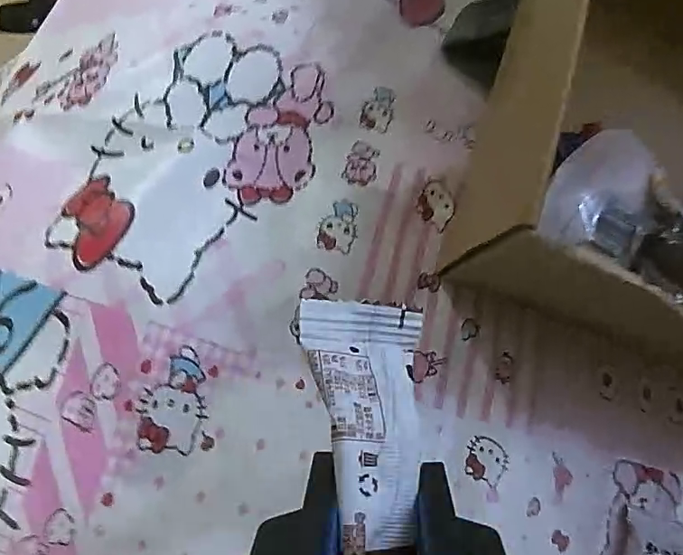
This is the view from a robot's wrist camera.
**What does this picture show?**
A black gripper is at a small white printed wrapper on a pink and white cloth covered in cartoon cats, with an open brown box at the right.

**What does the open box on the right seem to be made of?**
It seems to be made of brown cardboard.

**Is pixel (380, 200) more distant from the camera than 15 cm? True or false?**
True.

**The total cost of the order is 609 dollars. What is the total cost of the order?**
The total cost of the order is 609 dollars.

